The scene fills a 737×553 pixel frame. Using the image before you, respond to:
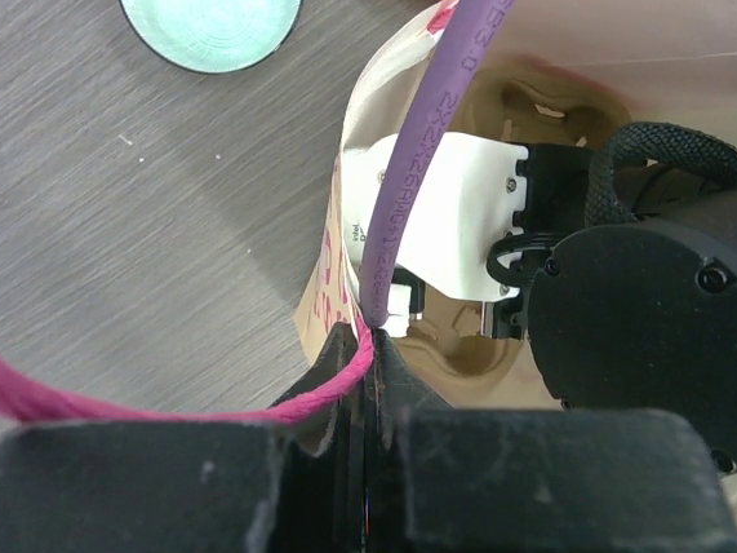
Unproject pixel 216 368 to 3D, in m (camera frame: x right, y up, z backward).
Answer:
(-0.122, -0.074, -0.407)

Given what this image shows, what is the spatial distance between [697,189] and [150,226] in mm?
351

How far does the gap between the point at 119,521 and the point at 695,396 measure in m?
0.110

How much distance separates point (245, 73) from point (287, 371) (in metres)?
0.230

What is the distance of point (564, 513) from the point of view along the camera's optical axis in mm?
30

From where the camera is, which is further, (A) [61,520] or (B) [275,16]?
(B) [275,16]

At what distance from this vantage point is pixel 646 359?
0.363 ft

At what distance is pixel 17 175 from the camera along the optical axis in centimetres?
37.0

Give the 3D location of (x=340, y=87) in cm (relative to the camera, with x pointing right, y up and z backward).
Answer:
(-2.1, 13.9, -37.1)

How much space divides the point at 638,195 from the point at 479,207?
0.053 meters

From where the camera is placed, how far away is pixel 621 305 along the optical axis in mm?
114

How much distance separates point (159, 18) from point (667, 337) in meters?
0.346

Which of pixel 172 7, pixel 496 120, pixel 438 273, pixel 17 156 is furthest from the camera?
pixel 17 156

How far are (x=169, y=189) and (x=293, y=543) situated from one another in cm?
37.5

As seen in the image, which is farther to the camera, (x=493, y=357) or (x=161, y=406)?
(x=161, y=406)

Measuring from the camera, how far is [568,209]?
19.6cm

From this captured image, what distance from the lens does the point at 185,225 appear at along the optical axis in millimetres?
384

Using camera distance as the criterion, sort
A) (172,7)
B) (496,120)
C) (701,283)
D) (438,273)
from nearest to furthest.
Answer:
(701,283) → (438,273) → (496,120) → (172,7)

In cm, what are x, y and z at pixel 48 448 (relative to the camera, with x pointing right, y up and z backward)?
(-2.1, -1.1, -3.3)

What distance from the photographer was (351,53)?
36.7 cm

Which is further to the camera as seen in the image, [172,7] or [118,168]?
[118,168]

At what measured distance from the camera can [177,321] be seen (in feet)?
1.304

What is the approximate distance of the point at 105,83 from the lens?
36.1cm
